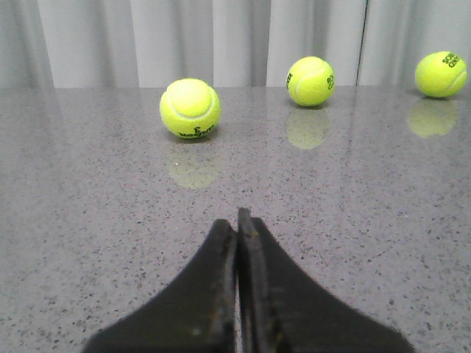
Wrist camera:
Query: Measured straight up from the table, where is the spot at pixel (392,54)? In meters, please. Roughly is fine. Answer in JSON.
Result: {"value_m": 0.05}
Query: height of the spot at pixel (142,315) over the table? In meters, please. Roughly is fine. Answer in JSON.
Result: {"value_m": 0.10}
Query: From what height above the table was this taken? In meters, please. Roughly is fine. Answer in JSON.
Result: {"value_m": 0.15}
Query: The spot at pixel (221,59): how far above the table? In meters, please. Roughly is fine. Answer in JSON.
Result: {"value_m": 0.04}
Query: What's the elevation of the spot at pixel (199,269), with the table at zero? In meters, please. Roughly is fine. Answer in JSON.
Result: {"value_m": 0.09}
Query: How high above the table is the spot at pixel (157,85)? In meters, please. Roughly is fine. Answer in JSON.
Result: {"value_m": 0.00}
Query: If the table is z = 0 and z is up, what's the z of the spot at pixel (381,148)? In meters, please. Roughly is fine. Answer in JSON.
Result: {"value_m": 0.00}
